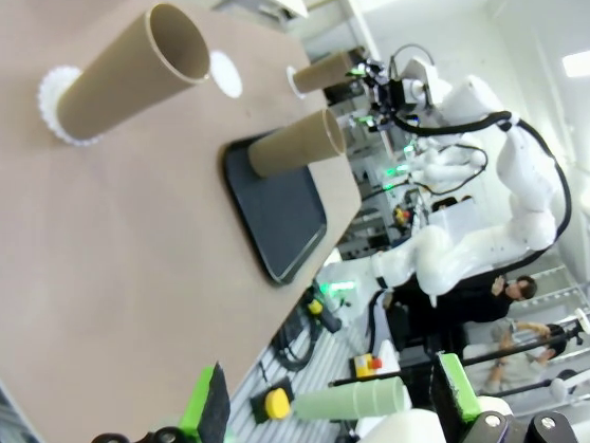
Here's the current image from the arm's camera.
* **measured distance the spot at pixel 218,176 to the spot at pixel 498,71 (millimeters):** 4786
* **the spot at pixel 218,176 compared to the spot at pixel 556,273, nearer:** spot at pixel 218,176
* **the spot at pixel 336,438 depth value (millimeters):** 976
* **the spot at pixel 532,109 to the spot at pixel 378,383 straight line (millimeters):** 4607
* **the spot at pixel 204,72 camera distance (millimeters):** 333
* **depth of the spot at pixel 532,109 (millimeters):** 4025
